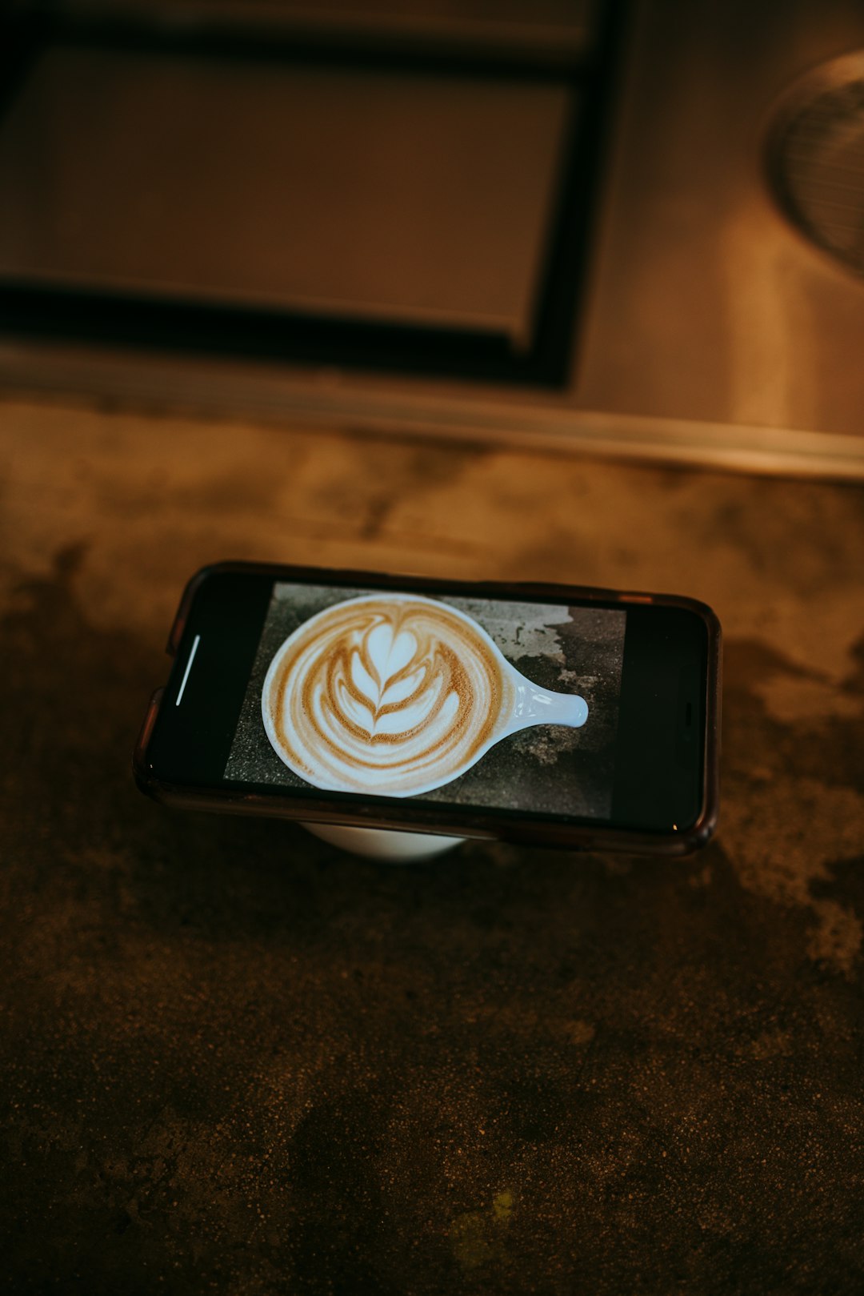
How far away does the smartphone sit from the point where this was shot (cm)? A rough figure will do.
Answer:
34 cm
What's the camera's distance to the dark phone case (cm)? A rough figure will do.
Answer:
32 cm
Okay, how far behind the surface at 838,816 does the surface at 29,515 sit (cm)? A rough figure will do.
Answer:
7 cm
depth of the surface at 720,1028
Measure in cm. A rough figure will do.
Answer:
36 cm
